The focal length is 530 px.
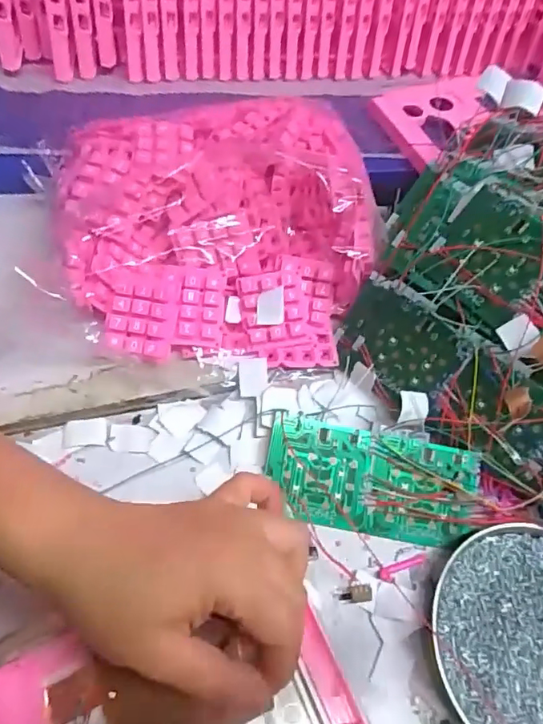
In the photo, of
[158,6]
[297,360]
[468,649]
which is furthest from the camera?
[158,6]

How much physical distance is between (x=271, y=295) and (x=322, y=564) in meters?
0.19

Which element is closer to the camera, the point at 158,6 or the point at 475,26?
the point at 158,6

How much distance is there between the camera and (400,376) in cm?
38.7

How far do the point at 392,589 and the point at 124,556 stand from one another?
0.603ft

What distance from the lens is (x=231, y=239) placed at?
0.39 meters

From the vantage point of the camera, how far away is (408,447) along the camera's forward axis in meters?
0.37

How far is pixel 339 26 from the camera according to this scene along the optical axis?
1.784 ft

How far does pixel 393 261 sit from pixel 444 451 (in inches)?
5.49

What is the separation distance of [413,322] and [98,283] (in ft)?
0.73

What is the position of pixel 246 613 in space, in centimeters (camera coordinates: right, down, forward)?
(-1.1, 10.8, 22.8)

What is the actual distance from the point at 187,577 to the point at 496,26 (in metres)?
0.62

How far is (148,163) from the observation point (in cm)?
37.8

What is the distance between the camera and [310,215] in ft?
1.34

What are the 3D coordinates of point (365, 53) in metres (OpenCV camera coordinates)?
(0.101, -0.333, 0.574)

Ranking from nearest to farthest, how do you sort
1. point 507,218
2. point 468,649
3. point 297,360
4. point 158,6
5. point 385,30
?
point 468,649, point 507,218, point 297,360, point 158,6, point 385,30

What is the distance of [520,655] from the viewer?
31.4cm

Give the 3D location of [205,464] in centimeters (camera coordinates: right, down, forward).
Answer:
(-4.6, 7.2, 37.1)

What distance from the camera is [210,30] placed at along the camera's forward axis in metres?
0.53

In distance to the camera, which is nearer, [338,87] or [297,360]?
[297,360]

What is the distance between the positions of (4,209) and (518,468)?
1.515 feet

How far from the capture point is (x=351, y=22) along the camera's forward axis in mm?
540

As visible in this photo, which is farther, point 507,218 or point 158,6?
point 158,6
